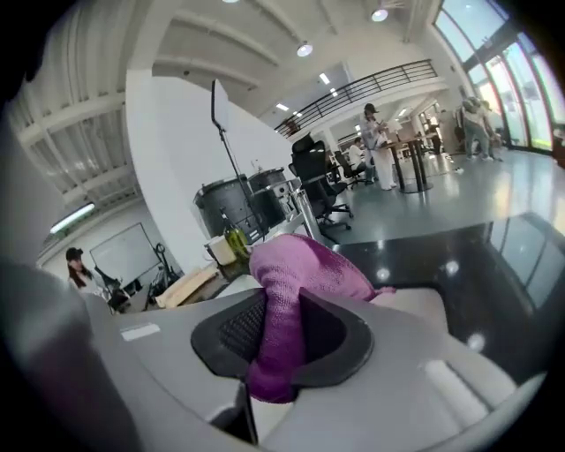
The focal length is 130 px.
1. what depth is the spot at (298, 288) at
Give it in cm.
approx. 10.0cm
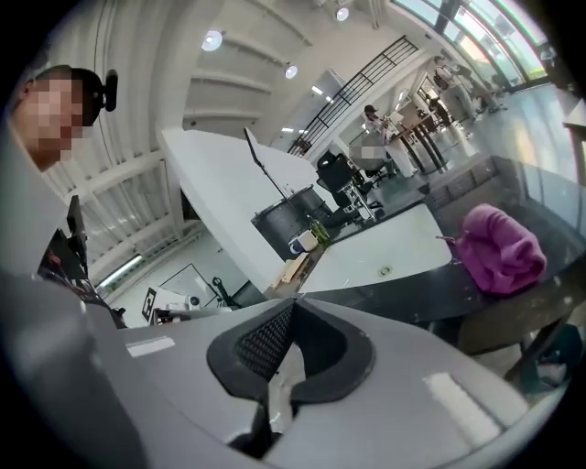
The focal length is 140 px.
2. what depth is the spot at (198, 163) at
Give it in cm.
approx. 108.4cm
